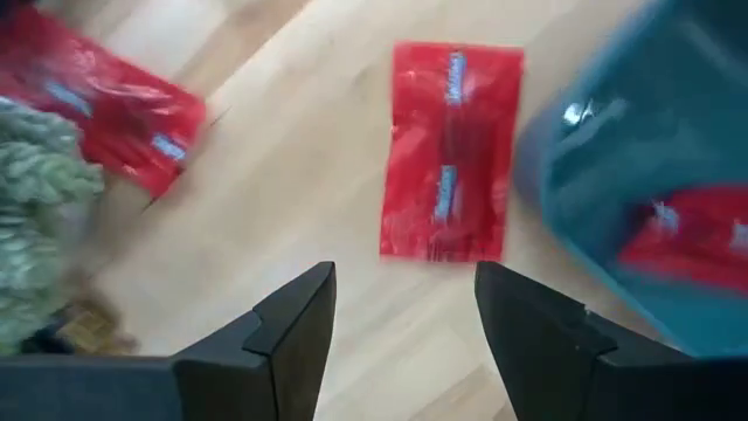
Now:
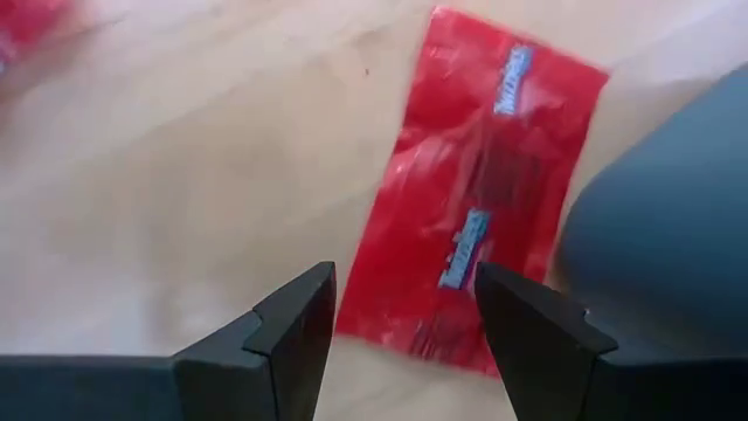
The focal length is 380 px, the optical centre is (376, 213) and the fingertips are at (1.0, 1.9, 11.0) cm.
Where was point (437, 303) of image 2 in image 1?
[436, 226]
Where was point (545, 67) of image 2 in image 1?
[476, 60]
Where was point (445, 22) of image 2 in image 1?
[403, 54]
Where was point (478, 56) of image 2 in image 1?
[429, 69]
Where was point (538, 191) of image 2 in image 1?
[489, 142]
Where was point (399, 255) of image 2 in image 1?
[406, 202]
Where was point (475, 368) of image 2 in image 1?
[472, 261]
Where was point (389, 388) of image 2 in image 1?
[421, 283]
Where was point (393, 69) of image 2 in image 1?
[379, 92]
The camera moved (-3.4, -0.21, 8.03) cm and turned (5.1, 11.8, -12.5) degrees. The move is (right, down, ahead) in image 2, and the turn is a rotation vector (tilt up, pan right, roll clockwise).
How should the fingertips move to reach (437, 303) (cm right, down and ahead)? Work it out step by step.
Match in image 1: (436, 226)
Lens distortion: small
With the camera's turn undone = (436, 226) rotated by (-5.1, -11.8, 12.5) degrees = (350, 264)
Shift in x = 350 - 437 = -87 px
Pixels from centre = 350 - 376 = -26 px
Depth = (focal length * move right - pixels from centre * move ahead) / shift = (380 * (-3.4) - (-26) * 8.03) / (-87) = (-1292 - (-208.78)) / (-87) = -1083.22 / (-87) = 12.5 cm
Right of the camera = (x - centre x) * depth / focal length = (437 - 376) * 12.5 / 380 = 2.0 cm
Down from the camera = (y - centre y) * depth / focal length = (303 - 213) * 12.5 / 380 = 3.0 cm
Offset = (right, down, depth) - fingertips = (2.0, 3.0, 12.5) - (1.0, 1.9, 11.0) = (1.0, 1.1, 1.5) cm
Between the fingers? maybe
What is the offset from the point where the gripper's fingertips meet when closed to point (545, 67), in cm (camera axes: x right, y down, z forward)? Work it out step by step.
Match in image 1: (476, 60)
Lens distortion: small
With the camera's turn undone = (476, 60) rotated by (-5.1, -11.8, 12.5) degrees = (419, 118)
Shift in x = 419 - 545 = -126 px
Pixels from centre = 419 - 376 = 43 px
Depth = (focal length * move right - pixels from centre * move ahead) / shift = (380 * (-3.4) - 43 * 8.03) / (-126) = (-1292 - 345.29) / (-126) = -1637.29 / (-126) = 13.0 cm
Right of the camera = (x - centre x) * depth / focal length = (545 - 376) * 13.0 / 380 = 5.8 cm
Down from the camera = (y - centre y) * depth / focal length = (67 - 213) * 13.0 / 380 = -5.0 cm
Offset = (right, down, depth) - fingertips = (5.8, -5.0, 13.0) - (1.0, 1.9, 11.0) = (4.8, -6.9, 2.0) cm
Between the fingers? no
